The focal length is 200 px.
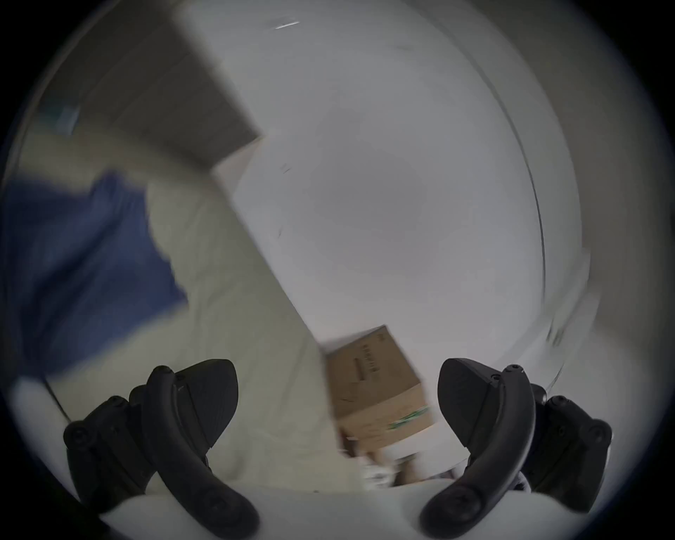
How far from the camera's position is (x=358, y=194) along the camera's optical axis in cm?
116.8

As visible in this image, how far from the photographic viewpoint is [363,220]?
1.213 meters

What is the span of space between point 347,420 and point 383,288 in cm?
86.6

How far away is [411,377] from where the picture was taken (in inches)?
35.55

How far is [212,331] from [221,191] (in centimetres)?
80.2

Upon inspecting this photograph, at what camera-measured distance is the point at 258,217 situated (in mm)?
1112

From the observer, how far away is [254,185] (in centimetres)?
105.8

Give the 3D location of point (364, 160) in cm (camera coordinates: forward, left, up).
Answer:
(111.6, -16.6, 68.9)

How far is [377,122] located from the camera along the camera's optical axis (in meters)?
1.059

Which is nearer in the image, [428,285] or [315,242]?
[315,242]

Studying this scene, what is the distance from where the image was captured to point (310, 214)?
1.157 meters

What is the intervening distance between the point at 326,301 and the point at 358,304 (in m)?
0.223

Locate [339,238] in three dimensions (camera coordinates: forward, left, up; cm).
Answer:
(122.1, -1.1, 20.0)

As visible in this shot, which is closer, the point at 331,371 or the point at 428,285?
the point at 331,371

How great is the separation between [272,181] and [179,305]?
0.944 metres

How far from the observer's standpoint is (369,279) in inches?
51.89

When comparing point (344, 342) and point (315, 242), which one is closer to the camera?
point (315, 242)

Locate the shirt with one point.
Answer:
[84, 263]
